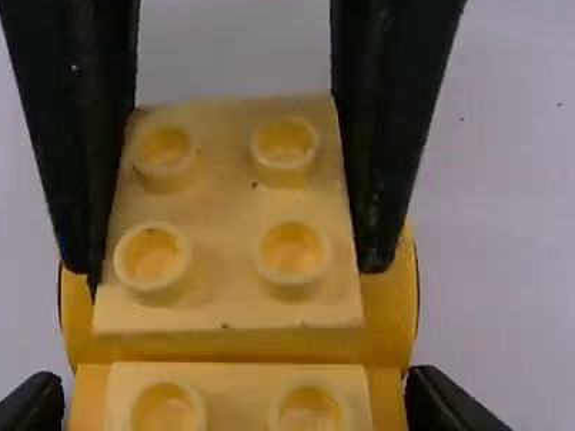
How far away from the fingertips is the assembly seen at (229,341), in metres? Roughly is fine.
Roughly 0.03 metres.
